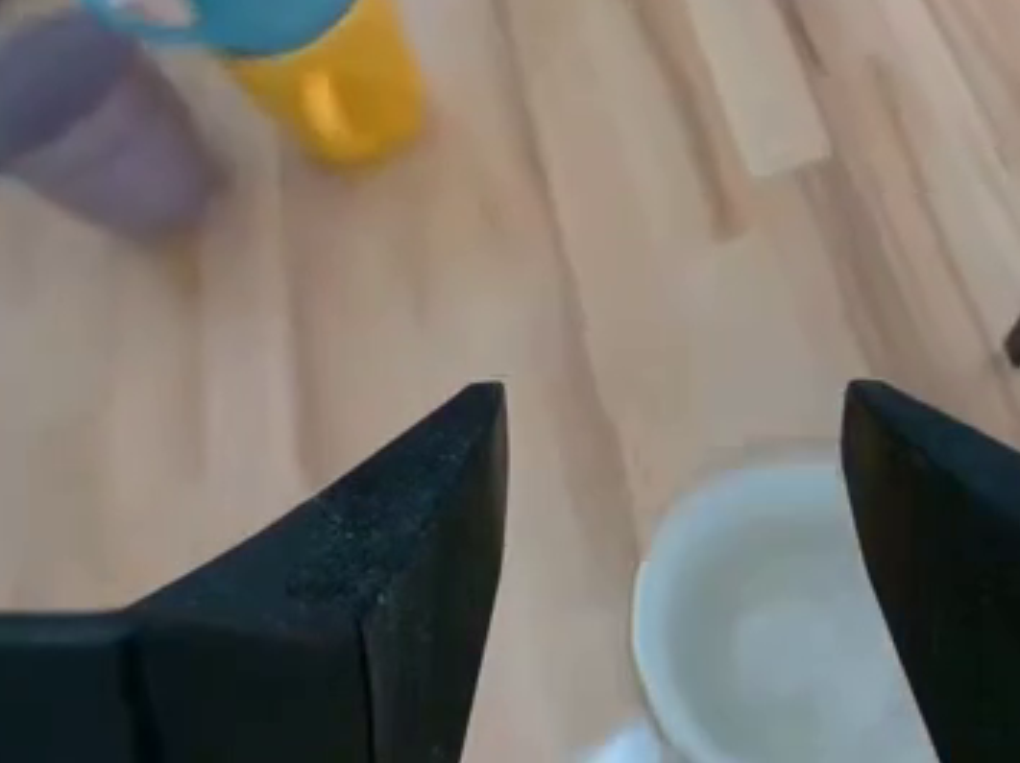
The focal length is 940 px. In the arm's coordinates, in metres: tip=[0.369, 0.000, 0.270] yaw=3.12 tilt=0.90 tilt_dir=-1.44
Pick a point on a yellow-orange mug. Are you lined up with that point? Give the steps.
Yellow-orange mug: at (338, 90)
Where the gripper would land if lowered straight down: (768, 674)
Error right in the picture ≈ -0.169 m
Error up in the picture ≈ 0.241 m
Picture right, in the arm's axes = (cos(yaw), sin(yaw)) = (cos(3.12), sin(3.12)) = (-1.000, 0.022)
Picture up, in the arm's axes = (-sin(yaw), cos(yaw)) = (-0.022, -1.000)
Move = error right × picture right + error up × picture up = -0.169 × (-1.000, 0.022) + 0.241 × (-0.022, -1.000) = (0.164, -0.245) m
Target = tip + move = (0.369, 0.000) + (0.164, -0.245) = (0.533, -0.245) m
Distance to move = √(0.164² + (-0.245)²) = 0.295 m
Lined up (within 0.02 m)? 0.295 ≥ 0.02, so no
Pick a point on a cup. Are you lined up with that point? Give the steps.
Cup: at (76, 122)
Where the gripper would land if lowered straight down: (768, 674)
Error right in the picture ≈ -0.287 m
Error up in the picture ≈ 0.227 m
Picture right, in the arm's axes = (cos(yaw), sin(yaw)) = (cos(3.12), sin(3.12)) = (-1.000, 0.022)
Picture up, in the arm's axes = (-sin(yaw), cos(yaw)) = (-0.022, -1.000)
Move = error right × picture right + error up × picture up = -0.287 × (-1.000, 0.022) + 0.227 × (-0.022, -1.000) = (0.282, -0.233) m
Target = tip + move = (0.369, 0.000) + (0.282, -0.233) = (0.651, -0.233) m
Distance to move = √(0.282² + (-0.233)²) = 0.366 m
Lined up (within 0.02 m)? 0.366 ≥ 0.02, so no
